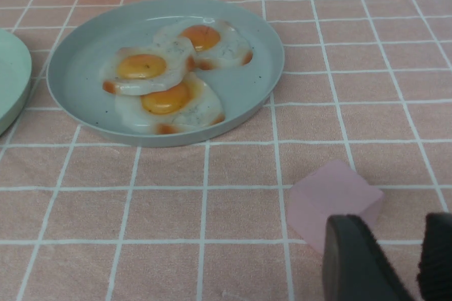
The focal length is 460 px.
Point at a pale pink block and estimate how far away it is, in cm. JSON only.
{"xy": [330, 193], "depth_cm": 23.8}
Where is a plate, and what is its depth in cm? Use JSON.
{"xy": [121, 28], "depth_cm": 41.8}
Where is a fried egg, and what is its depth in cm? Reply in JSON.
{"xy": [177, 110], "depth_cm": 33.3}
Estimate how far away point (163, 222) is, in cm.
27.4
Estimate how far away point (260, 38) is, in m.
0.399
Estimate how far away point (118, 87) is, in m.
0.349
